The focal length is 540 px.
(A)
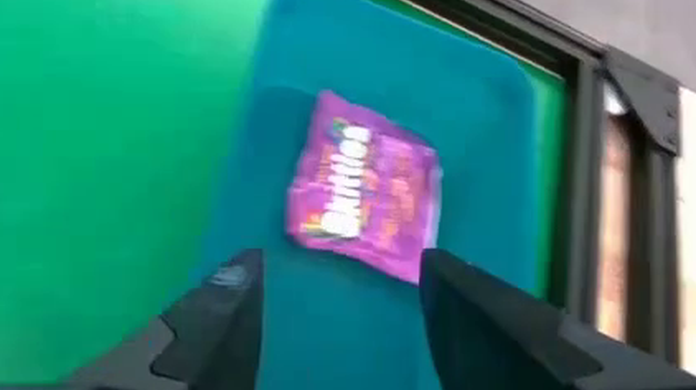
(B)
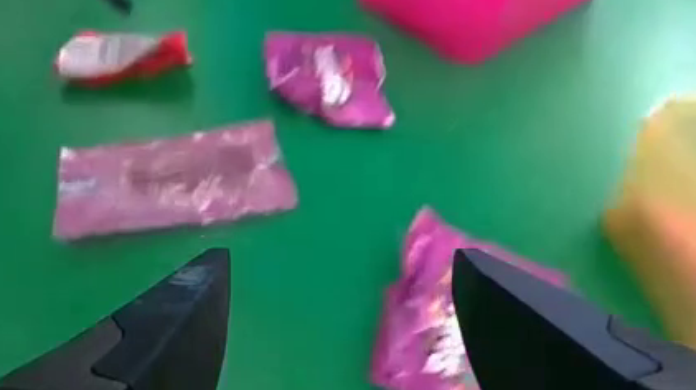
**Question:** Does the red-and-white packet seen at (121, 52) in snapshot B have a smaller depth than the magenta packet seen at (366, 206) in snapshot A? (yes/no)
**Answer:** no

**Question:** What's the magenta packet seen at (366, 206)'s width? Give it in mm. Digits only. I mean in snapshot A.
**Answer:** 74

